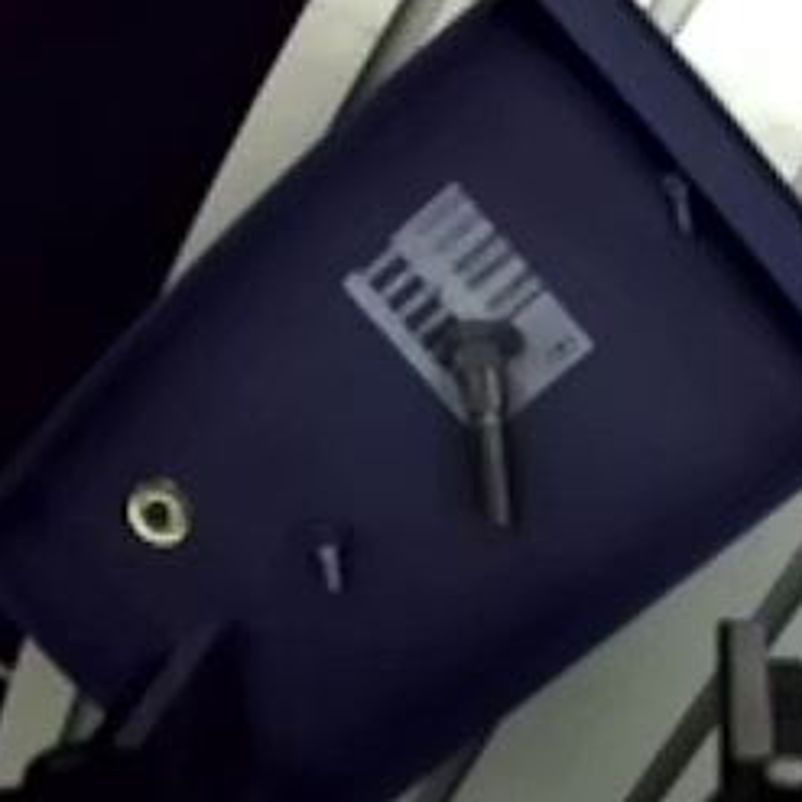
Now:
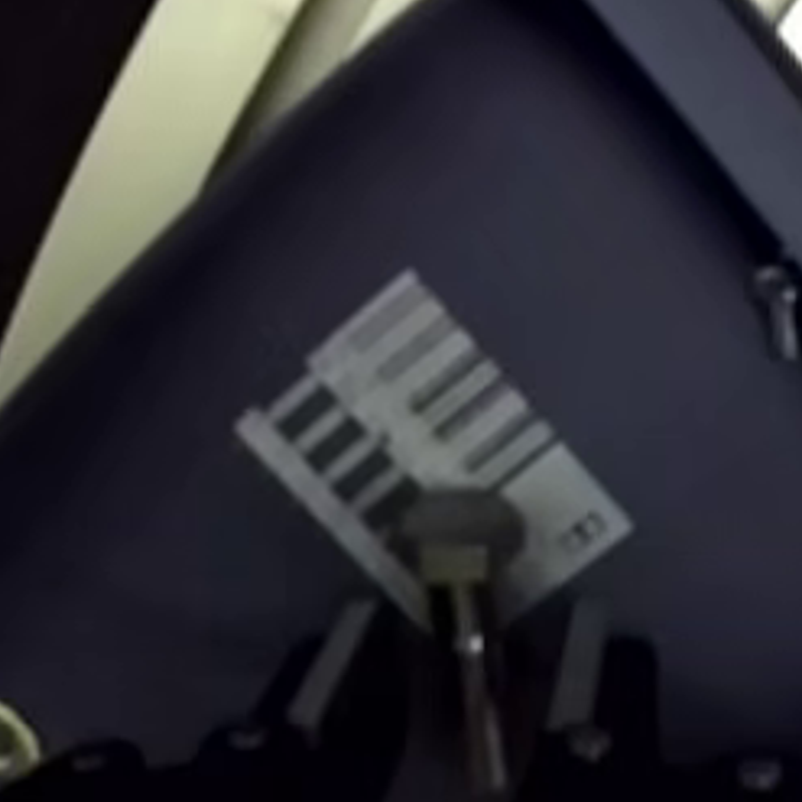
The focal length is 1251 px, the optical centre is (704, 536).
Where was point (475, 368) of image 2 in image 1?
[494, 243]
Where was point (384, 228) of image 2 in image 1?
[439, 157]
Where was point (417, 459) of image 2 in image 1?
[457, 302]
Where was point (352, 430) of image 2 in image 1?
[417, 283]
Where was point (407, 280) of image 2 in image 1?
[452, 189]
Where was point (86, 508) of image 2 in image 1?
[239, 341]
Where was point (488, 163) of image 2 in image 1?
[501, 117]
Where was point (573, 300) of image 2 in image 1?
[553, 200]
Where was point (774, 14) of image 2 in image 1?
[674, 24]
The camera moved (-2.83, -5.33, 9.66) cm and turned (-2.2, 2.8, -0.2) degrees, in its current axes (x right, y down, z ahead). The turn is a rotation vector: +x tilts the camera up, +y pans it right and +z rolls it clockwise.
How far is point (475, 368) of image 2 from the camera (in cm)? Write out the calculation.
Match in image 1: (494, 243)
Lens distortion: too large to triangulate
Depth ~ 17.2 cm
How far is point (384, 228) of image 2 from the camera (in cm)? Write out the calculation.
Match in image 1: (439, 157)
Lens distortion: too large to triangulate
Depth ~ 16.3 cm
